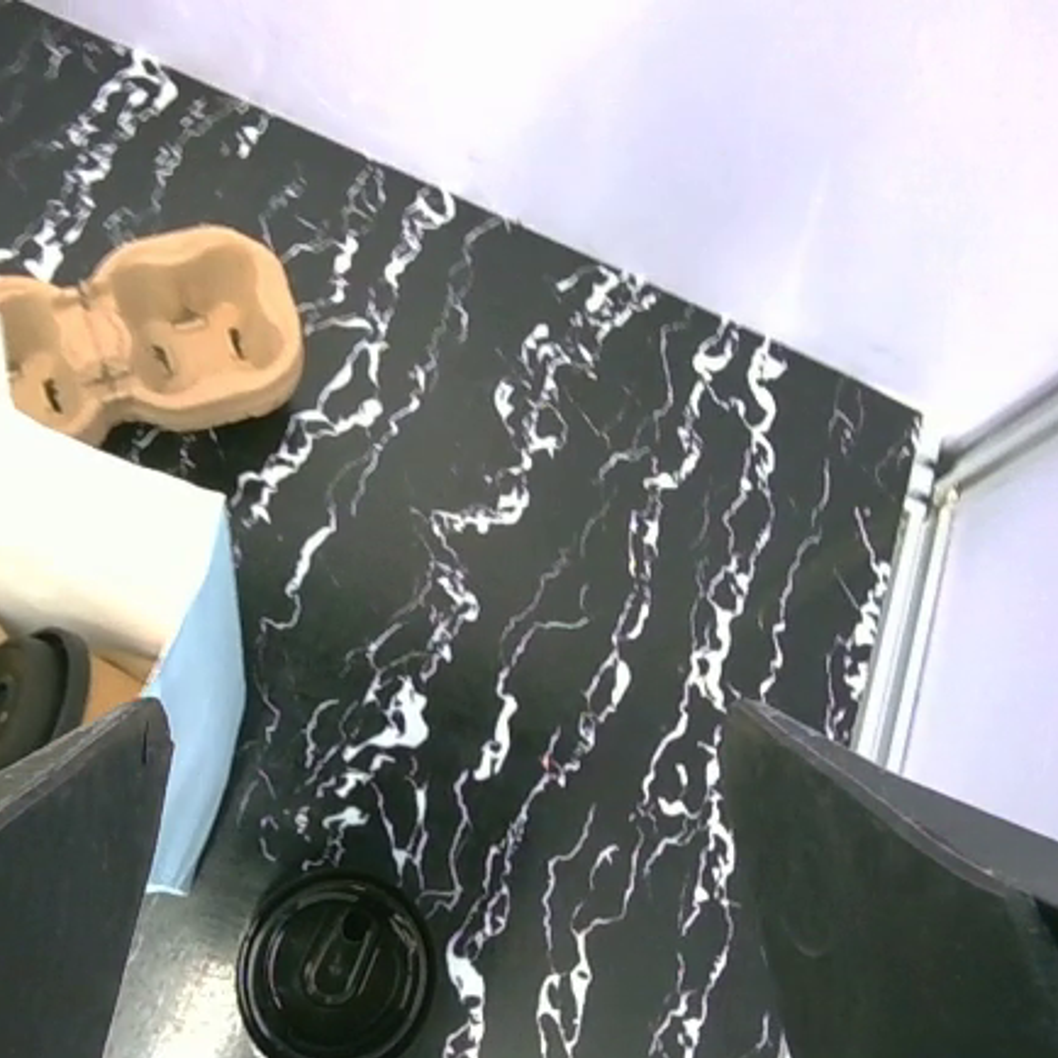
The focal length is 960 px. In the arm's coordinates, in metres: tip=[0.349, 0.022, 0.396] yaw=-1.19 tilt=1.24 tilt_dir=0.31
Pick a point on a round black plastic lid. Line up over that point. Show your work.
Round black plastic lid: at (335, 971)
Where the gripper would land: (318, 875)
Gap right in the image ≈ 0.009 m
Gap up in the image ≈ -0.041 m
Image right, in the arm's axes = (cos(yaw), sin(yaw)) = (cos(-1.19), sin(-1.19)) = (0.372, -0.928)
Image up, in the arm's axes = (-sin(yaw), cos(yaw)) = (0.928, 0.372)
Move = gap right × image right + gap up × image up = 0.009 × (0.372, -0.928) + (-0.041) × (0.928, 0.372) = (-0.035, -0.024) m
Goal = tip + move = (0.349, 0.022) + (-0.035, -0.024) = (0.314, -0.002) m
Length of the move = √((-0.035)² + (-0.024)²) = 0.042 m
Lined up already (within 0.02 m)? 0.042 ≥ 0.02, so no
